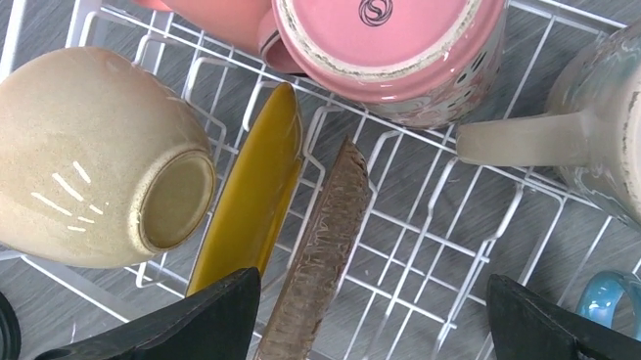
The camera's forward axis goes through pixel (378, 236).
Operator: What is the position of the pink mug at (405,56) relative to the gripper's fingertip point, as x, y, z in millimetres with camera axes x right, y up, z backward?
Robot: (12, 78, 6)
